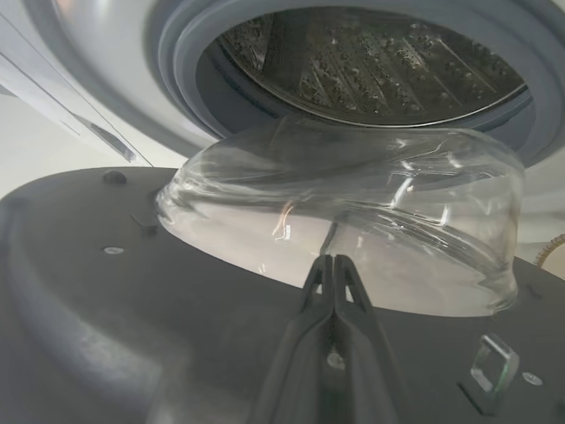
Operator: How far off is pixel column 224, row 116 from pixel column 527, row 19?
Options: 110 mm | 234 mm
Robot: 234 mm
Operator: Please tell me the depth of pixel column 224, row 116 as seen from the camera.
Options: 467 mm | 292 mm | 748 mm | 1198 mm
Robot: 292 mm
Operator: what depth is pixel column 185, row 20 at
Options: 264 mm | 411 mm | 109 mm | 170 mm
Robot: 170 mm
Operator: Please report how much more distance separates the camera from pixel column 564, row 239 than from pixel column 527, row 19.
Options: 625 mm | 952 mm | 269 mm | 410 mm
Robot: 269 mm
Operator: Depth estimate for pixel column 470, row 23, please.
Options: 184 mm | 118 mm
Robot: 118 mm
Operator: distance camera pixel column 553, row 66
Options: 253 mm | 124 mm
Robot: 124 mm
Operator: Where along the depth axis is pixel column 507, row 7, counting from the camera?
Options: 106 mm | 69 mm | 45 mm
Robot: 106 mm
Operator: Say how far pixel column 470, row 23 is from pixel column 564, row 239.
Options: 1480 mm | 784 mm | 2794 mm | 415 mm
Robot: 415 mm
